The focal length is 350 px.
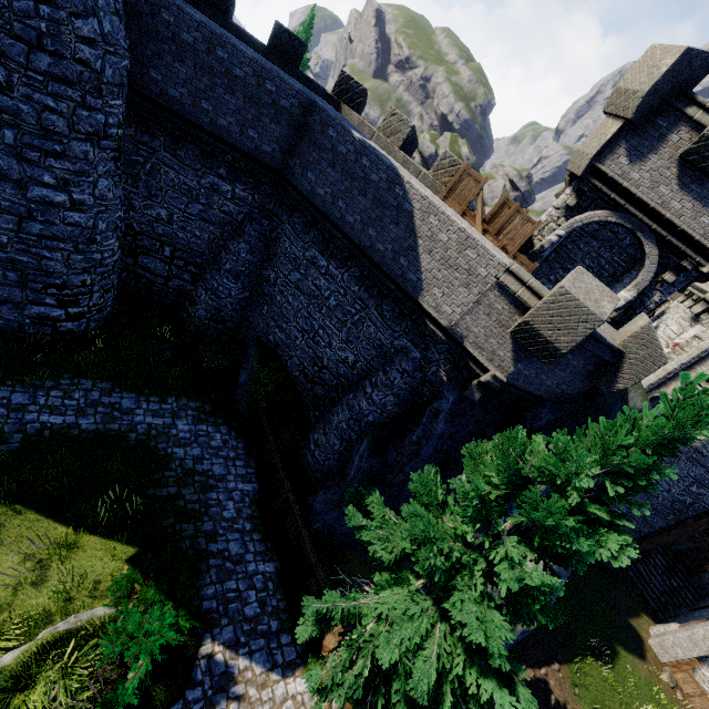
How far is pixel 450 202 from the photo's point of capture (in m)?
13.4

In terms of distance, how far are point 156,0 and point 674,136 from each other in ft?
49.8

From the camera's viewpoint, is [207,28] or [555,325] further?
[207,28]

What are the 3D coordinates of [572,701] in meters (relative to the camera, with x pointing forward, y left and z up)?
(14.19, -8.71, -13.90)

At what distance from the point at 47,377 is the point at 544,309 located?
49.7 feet

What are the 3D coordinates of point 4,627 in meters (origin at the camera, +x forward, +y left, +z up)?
(6.86, 6.76, -5.28)

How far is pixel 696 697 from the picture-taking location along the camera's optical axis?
17609 millimetres

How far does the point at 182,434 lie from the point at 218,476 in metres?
2.05

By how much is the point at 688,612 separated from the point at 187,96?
35.0m

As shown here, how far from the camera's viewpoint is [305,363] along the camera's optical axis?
15.4m

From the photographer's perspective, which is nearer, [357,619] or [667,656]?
[357,619]

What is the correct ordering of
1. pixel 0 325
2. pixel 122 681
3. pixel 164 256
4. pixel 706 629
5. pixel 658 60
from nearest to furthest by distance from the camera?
1. pixel 122 681
2. pixel 658 60
3. pixel 0 325
4. pixel 164 256
5. pixel 706 629

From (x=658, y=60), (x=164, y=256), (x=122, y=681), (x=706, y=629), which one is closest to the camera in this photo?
(x=122, y=681)

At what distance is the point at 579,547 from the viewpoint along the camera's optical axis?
548 cm

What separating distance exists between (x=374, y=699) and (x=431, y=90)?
98.2 metres

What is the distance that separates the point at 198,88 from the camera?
433 inches

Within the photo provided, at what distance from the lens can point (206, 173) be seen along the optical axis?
1308cm

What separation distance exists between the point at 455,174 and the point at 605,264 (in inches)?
313

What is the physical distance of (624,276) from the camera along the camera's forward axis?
15.1m

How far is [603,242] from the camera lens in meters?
15.5

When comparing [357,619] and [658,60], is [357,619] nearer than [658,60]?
Yes

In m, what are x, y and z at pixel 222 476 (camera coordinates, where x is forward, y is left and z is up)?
(12.16, 4.54, -4.20)

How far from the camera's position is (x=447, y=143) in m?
60.7
